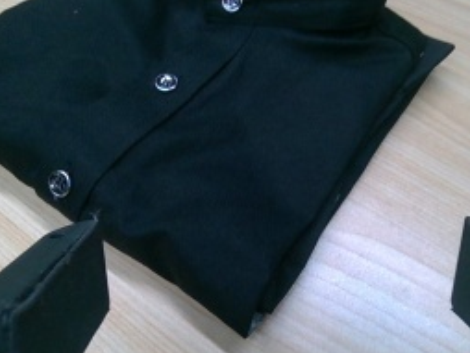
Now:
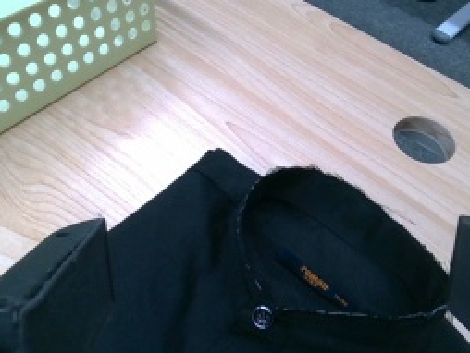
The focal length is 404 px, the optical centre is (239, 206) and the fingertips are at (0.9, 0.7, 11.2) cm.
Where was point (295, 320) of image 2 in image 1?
out of view
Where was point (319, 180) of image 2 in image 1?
out of view
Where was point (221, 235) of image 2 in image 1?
out of view
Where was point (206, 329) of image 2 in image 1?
[182, 30]
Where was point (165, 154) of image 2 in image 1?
out of view
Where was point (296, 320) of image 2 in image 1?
out of view
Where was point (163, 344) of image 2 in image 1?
[142, 40]
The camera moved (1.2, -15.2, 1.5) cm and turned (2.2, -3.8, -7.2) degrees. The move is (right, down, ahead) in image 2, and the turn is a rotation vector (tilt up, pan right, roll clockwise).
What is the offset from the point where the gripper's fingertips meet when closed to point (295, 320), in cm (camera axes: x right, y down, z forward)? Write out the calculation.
Match in image 1: out of view, so can't triangulate
Estimated depth ≈ 19.0 cm
Right of the camera = (x − centre x) × depth / focal length = (295 − 239) × 19.0 / 404 = 2.6 cm
Down from the camera = (y − centre y) × depth / focal length = (320 − 206) × 19.0 / 404 = 5.4 cm
Offset = (right, down, depth) − fingertips = (2.6, 5.4, 19.0) − (0.9, 0.7, 11.2) = (1.7, 4.7, 7.8) cm
Between the fingers? no
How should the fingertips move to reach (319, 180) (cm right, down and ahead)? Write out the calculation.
Match in image 1: out of view, so can't triangulate
Estimated depth ≈ 24.6 cm
Right of the camera = (x − centre x) × depth / focal length = (319 − 239) × 24.6 / 404 = 4.9 cm
Down from the camera = (y − centre y) × depth / focal length = (180 − 206) × 24.6 / 404 = -1.6 cm
Offset = (right, down, depth) − fingertips = (4.9, -1.6, 24.6) − (0.9, 0.7, 11.2) = (4.0, -2.3, 13.4) cm
Between the fingers? no
